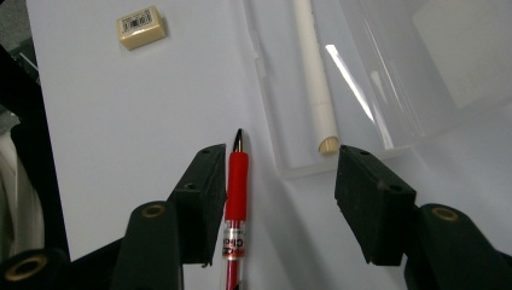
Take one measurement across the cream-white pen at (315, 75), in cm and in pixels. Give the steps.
Actual span ~ 1.3 cm
Opposite edges: (305, 78), (325, 74)
Span in the image = sqrt((325 - 305)**2 + (78 - 74)**2) = 20 px
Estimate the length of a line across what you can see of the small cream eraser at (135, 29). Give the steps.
Actual span ~ 3.4 cm
Opposite edges: (118, 36), (161, 20)
Span in the image = sqrt((161 - 118)**2 + (36 - 20)**2) = 46 px
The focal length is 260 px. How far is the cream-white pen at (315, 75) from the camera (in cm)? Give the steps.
Distance from the camera = focal length * actual span / span in the image = 260 * 1.3 / 20 = 16.9 cm
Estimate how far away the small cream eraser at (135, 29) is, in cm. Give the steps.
Distance from the camera = focal length * actual span / span in the image = 260 * 3.4 / 46 = 19.2 cm
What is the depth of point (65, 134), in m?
0.188
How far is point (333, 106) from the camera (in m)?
0.164
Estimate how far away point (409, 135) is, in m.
0.151
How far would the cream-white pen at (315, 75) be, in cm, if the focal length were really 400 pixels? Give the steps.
Distance from the camera = focal length * actual span / span in the image = 400 * 1.3 / 20 = 26.0 cm
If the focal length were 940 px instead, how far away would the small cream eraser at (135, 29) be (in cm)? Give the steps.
Distance from the camera = focal length * actual span / span in the image = 940 * 3.4 / 46 = 69.5 cm
